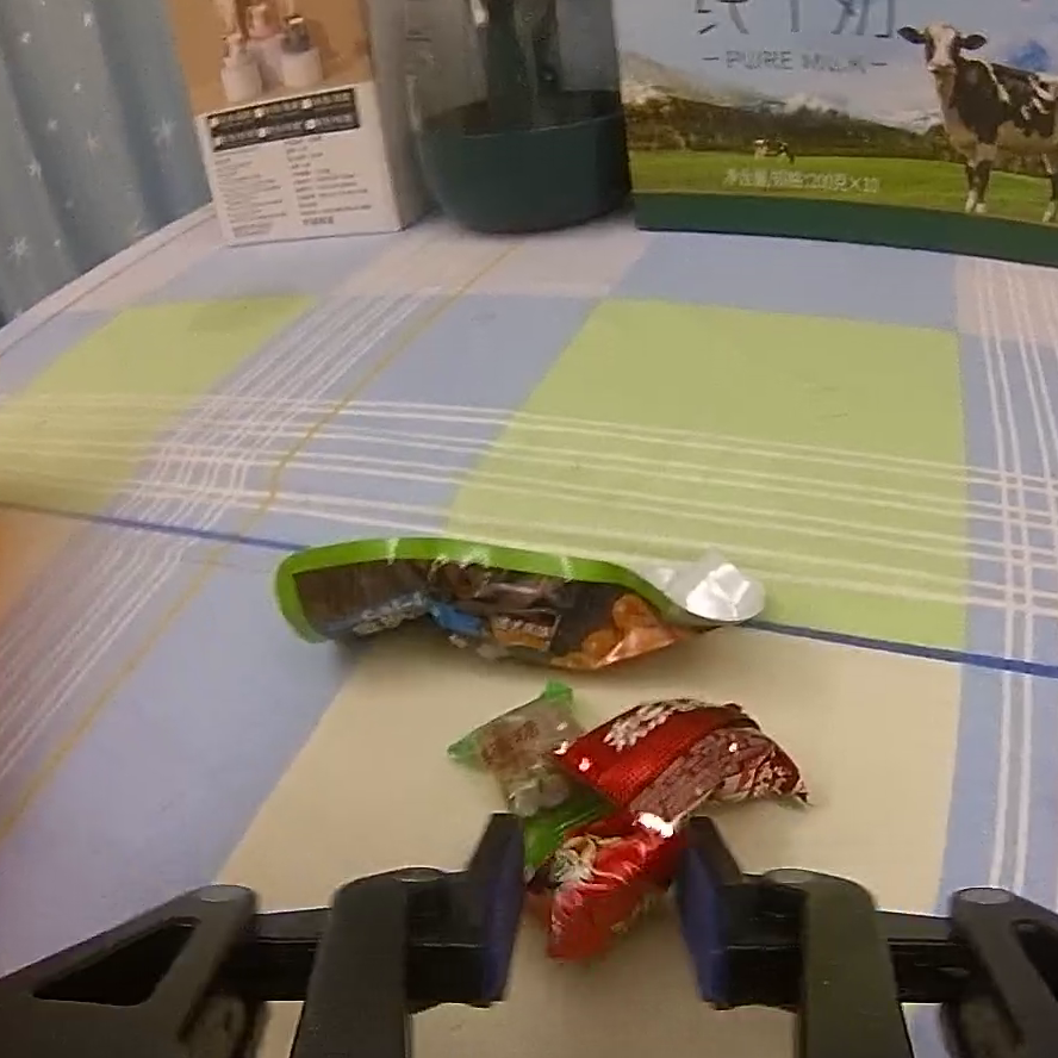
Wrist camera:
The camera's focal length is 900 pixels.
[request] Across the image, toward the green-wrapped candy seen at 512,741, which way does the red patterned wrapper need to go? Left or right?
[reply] left
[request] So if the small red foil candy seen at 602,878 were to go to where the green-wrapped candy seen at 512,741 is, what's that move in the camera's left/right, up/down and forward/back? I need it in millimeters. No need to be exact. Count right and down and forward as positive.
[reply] -18, -16, +45
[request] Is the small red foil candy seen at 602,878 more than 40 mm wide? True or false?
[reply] False
